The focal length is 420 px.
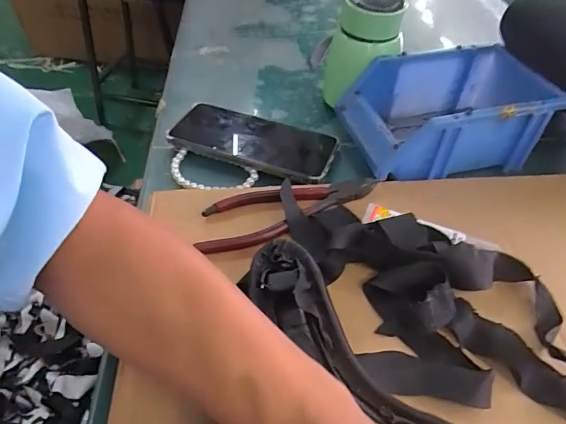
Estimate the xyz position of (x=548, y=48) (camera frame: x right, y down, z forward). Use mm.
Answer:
(262, -161, 419)

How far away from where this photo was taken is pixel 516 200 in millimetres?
377

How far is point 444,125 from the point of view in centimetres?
35.6

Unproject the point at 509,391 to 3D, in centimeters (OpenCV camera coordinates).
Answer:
(14.0, 11.1, 26.2)

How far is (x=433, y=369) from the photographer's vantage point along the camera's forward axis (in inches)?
10.61

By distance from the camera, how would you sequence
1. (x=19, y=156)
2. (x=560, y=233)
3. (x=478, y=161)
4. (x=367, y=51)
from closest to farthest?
1. (x=19, y=156)
2. (x=560, y=233)
3. (x=478, y=161)
4. (x=367, y=51)

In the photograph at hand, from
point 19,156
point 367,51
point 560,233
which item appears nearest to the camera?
point 19,156

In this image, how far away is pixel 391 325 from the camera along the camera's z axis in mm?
289

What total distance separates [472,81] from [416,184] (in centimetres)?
17.5

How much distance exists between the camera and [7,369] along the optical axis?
0.95m

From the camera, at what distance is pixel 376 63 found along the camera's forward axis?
43.4cm

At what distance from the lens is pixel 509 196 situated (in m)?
0.38

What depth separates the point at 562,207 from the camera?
37.7 cm

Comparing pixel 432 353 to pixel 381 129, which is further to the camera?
pixel 381 129

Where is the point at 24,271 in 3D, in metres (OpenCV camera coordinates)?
(-0.127, 0.030, 0.206)

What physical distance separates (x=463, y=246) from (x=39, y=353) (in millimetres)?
1014

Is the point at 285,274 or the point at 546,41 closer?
the point at 285,274

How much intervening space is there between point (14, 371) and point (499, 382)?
104.8cm

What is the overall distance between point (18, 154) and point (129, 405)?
0.17 meters

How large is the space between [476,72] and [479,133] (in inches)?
5.22

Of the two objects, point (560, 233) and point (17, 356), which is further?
point (17, 356)

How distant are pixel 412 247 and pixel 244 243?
0.13m

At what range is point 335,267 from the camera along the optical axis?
314 millimetres
